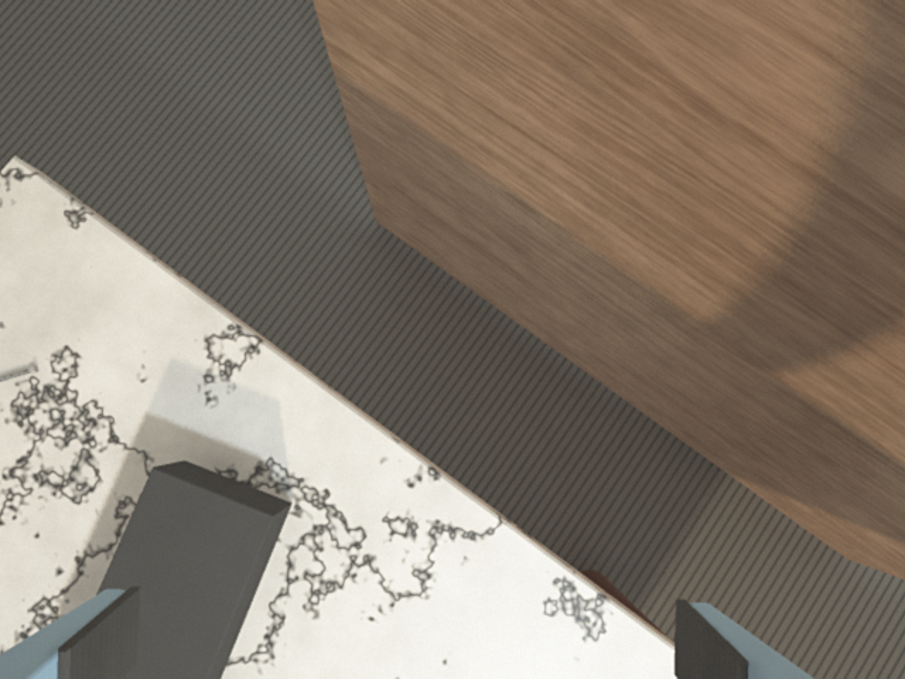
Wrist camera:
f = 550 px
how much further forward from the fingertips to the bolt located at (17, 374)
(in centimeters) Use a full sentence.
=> To be level with the bolt located at (17, 374), the gripper must still advance 26.0 centimeters.
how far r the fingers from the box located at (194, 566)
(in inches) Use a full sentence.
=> The Euclidean distance from the gripper fingertips to the box located at (194, 566) is 9.9 inches.
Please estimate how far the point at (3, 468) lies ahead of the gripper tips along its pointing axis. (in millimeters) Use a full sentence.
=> The forward distance from the fingertips along the gripper's axis to the point at (3, 468) is 256 millimeters.
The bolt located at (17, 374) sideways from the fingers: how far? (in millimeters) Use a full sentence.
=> I need to move sideways to line up with the bolt located at (17, 374), and the move is 255 millimeters left.
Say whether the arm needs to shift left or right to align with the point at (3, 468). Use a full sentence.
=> The point at (3, 468) is positioned to the gripper's left.
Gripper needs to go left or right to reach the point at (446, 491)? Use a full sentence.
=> Aligning the TCP with the point at (446, 491) requires a shift to the right.
